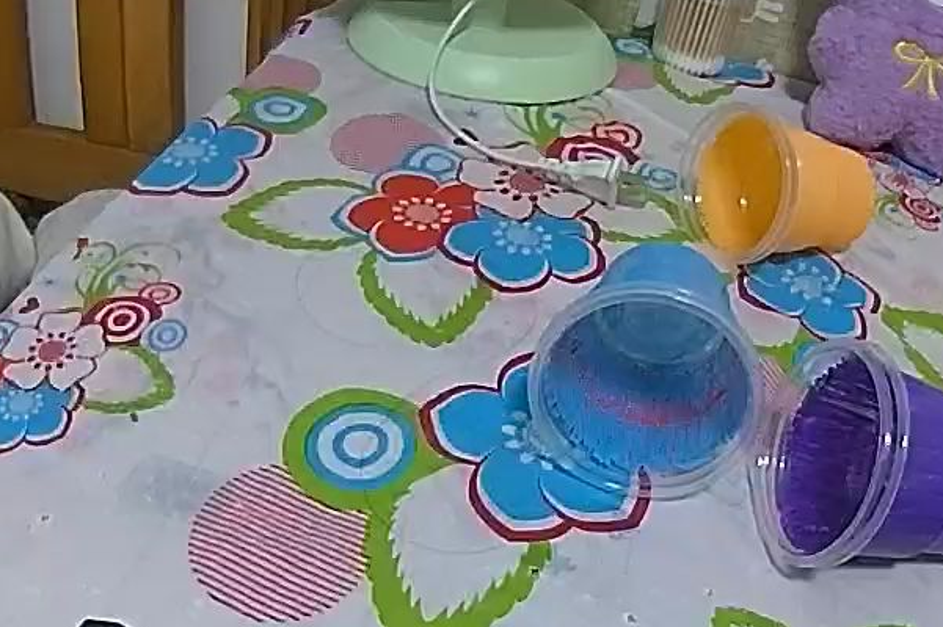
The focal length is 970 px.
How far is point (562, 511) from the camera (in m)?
0.32
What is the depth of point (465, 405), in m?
0.35
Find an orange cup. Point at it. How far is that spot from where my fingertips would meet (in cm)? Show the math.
Where the fingertips would meet: pixel (547, 606), depth ~ 13.1 cm
Orange cup: pixel (771, 190), depth ~ 44.9 cm
Forward = object depth - fingertip depth = 44.9 - 13.1 = 31.8 cm
Right of the fingertips ~ 10.6 cm
Down from the fingertips ~ -11.3 cm
Distance = sqrt(forward**2 + right**2 + down**2) = sqrt(31.8**2 + 10.6**2 + (-11.3)**2) = 35.4 cm
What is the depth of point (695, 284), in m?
0.31
